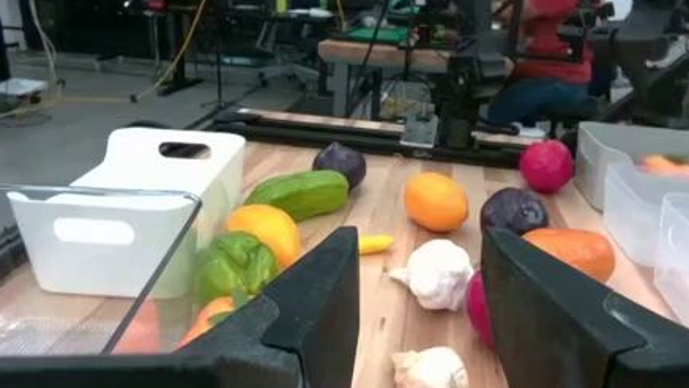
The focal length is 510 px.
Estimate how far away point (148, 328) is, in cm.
26.9
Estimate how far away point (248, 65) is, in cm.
429.7
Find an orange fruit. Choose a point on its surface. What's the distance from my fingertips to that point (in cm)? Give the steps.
Where the fingertips would meet: at (421, 255), depth ≈ 11.0 cm
Orange fruit: at (577, 246), depth ≈ 41.6 cm
Ahead = object depth - fingertip depth = 41.6 - 11.0 = 30.6 cm
Right of the fingertips ≈ 15.7 cm
Down from the fingertips ≈ 4.7 cm
Distance = √(ahead² + right² + down²) = √(30.6² + 15.7² + 4.7²) = 34.7 cm
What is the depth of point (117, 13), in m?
4.398
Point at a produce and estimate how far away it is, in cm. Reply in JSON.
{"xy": [429, 373], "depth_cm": 29.7}
